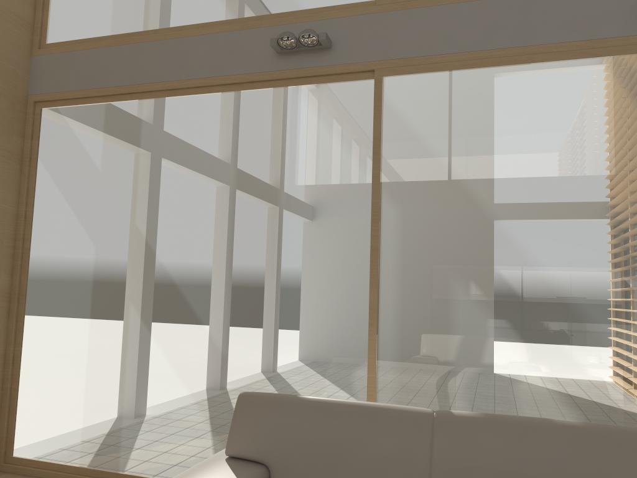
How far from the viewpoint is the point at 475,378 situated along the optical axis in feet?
9.69

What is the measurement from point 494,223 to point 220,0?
233 centimetres

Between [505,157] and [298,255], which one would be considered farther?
[298,255]

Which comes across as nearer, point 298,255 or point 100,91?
point 298,255

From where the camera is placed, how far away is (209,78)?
144 inches

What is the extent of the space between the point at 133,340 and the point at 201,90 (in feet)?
5.64

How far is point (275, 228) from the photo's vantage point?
3.42 metres

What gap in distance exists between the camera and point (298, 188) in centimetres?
341

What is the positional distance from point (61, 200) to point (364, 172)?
2.21 meters

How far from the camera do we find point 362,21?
132 inches

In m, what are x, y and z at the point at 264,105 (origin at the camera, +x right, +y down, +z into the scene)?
(-0.34, -0.86, 3.54)

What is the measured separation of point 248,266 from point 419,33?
174cm

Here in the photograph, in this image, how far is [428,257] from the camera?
10.2 feet

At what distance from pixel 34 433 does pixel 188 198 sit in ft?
6.45

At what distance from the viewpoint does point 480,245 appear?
302 cm

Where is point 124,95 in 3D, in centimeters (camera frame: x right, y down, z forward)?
(-136, -101, 387)

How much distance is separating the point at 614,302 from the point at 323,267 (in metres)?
1.56

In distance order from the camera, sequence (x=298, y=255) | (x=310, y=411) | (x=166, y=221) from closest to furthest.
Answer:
(x=310, y=411)
(x=298, y=255)
(x=166, y=221)

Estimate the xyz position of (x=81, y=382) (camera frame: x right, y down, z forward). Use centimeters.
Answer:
(-161, 97, 374)

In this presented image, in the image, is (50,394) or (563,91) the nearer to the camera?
(563,91)

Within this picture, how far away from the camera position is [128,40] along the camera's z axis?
12.7ft

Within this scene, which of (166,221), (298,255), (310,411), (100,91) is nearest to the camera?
(310,411)

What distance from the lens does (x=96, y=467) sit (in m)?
3.64
